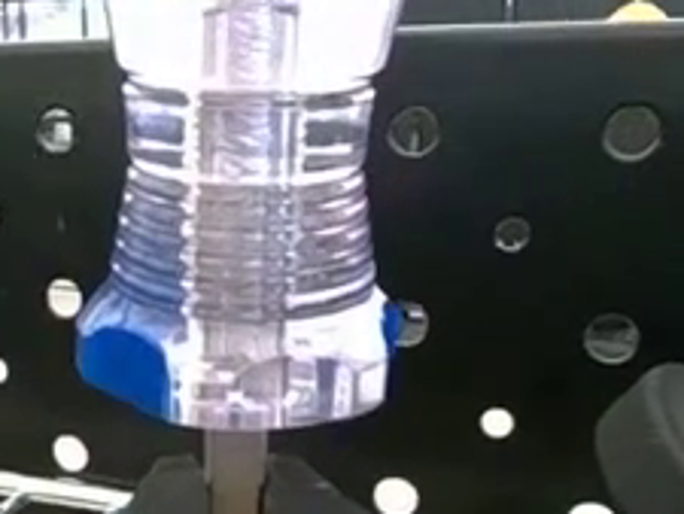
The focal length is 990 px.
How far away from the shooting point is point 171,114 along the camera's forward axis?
0.274 feet

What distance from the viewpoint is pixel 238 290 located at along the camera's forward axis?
8.6cm

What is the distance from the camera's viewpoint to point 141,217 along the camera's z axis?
0.285 feet

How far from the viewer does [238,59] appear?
0.269 ft

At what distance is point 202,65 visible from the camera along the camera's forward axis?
0.082 metres

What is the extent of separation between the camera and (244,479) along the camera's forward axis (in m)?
0.094

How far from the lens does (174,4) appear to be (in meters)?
0.081

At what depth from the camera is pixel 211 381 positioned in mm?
86
